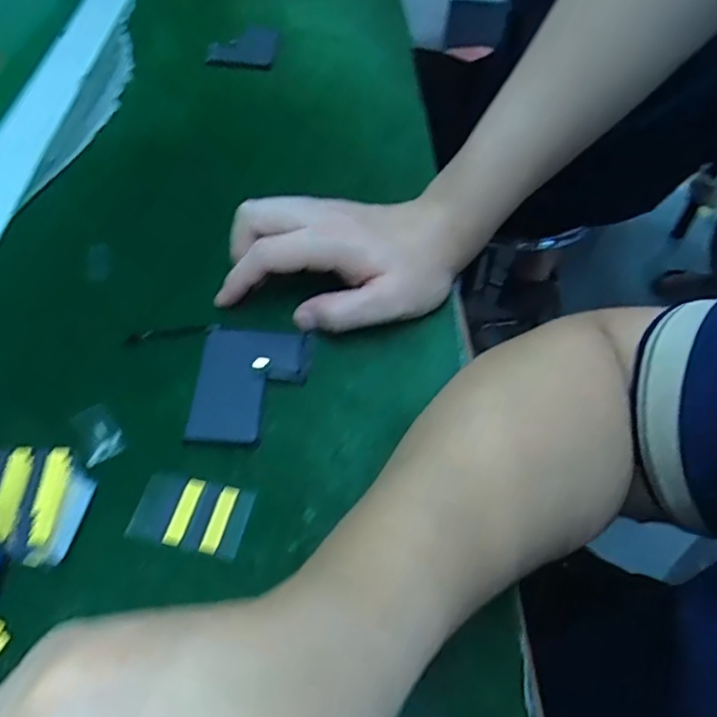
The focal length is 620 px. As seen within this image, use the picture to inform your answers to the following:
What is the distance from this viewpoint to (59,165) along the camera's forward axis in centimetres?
44.9

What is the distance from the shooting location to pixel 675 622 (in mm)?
250

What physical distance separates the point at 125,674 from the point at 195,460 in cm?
18.4

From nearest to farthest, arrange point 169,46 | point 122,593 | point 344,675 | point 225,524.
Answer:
1. point 344,675
2. point 122,593
3. point 225,524
4. point 169,46

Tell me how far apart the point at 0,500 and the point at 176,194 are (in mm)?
270

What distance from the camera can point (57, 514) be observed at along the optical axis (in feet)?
0.88

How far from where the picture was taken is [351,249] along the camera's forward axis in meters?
0.35

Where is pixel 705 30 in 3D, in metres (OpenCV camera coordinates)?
(0.193, -0.182, 0.343)

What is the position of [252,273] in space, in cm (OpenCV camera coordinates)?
(-6.1, -4.9, 35.5)

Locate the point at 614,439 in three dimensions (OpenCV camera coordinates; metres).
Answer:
(0.105, 0.033, 0.254)

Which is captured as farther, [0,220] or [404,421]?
[0,220]

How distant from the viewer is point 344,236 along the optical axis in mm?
356

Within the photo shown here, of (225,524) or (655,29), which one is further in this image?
(655,29)

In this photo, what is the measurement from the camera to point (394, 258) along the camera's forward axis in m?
0.36

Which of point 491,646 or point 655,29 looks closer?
point 491,646

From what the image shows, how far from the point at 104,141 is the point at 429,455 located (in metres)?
0.40

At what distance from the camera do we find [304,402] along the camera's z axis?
13.08 inches

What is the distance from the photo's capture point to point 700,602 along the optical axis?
241mm

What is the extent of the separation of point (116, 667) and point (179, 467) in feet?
0.59

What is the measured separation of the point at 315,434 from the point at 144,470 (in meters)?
0.09

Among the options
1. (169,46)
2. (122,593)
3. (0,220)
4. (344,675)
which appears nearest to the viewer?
(344,675)

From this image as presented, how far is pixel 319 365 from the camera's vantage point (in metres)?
0.34

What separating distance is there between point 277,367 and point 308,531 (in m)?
0.10
